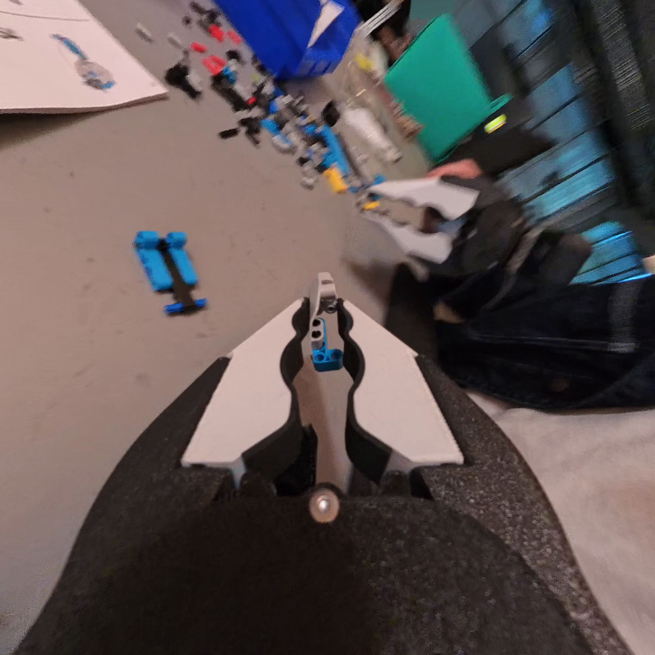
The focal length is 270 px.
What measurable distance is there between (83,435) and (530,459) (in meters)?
0.336

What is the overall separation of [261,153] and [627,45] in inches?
243.58

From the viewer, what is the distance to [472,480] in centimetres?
6.0

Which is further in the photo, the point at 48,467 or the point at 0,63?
the point at 0,63

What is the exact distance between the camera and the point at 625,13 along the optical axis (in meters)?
3.390

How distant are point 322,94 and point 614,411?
2.060 feet

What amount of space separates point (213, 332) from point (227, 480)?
0.416 feet

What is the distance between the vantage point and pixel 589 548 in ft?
0.643

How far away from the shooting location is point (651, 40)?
329.2 cm

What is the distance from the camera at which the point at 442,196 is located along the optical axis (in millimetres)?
254

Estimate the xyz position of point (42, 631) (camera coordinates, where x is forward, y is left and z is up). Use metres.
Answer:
(0.041, 0.042, -0.045)

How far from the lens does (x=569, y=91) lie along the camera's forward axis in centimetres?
445.4

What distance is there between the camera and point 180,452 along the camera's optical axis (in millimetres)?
65

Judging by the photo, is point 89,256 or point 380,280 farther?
point 380,280

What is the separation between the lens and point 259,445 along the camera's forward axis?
0.066 meters

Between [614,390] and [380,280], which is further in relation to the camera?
[380,280]

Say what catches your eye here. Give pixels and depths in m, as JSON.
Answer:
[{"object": "open white instruction booklet", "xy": [53, 63], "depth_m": 0.163}, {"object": "grey table", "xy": [106, 184], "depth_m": 0.162}, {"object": "green box", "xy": [439, 88], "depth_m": 1.056}, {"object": "blue box", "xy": [294, 39], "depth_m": 0.340}]

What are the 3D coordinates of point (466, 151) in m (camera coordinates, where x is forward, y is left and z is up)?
(1.101, -0.557, 0.704)
